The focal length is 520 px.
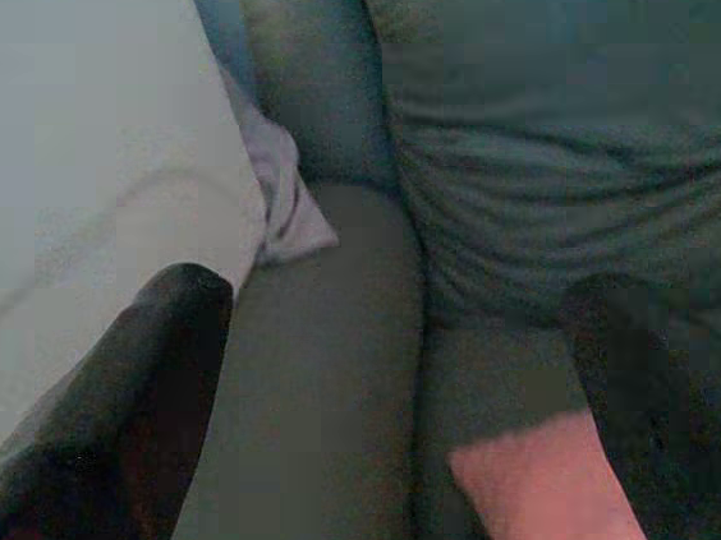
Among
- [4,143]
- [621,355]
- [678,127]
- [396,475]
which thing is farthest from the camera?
[678,127]

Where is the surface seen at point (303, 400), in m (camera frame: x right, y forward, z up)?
(-0.034, 0.312, -0.078)

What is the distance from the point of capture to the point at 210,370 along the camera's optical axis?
0.296 ft

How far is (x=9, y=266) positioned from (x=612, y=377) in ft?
0.760

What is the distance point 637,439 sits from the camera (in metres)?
0.076

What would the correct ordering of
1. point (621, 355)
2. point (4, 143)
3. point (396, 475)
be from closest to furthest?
point (621, 355) < point (4, 143) < point (396, 475)

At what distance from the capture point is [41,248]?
23.4 centimetres

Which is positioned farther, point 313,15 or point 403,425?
point 313,15

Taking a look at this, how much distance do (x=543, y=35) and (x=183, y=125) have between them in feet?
0.969

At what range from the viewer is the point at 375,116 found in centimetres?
51.5

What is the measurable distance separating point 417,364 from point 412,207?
6.72 inches

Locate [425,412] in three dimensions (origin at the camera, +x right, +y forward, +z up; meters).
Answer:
(0.055, 0.441, -0.122)

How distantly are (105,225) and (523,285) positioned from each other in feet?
1.222

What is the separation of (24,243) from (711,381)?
0.251m

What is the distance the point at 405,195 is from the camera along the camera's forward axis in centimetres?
52.7

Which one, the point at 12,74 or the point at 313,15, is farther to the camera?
the point at 313,15

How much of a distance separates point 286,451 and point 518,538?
0.444 ft

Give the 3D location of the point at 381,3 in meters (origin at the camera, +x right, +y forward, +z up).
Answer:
(0.019, 0.459, 0.238)

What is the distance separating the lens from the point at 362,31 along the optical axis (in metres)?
0.493

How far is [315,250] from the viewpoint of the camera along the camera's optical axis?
0.424 metres

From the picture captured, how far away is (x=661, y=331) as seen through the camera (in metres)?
0.073

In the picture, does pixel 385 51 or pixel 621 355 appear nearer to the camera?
pixel 621 355

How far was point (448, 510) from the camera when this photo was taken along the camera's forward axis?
14.15 inches
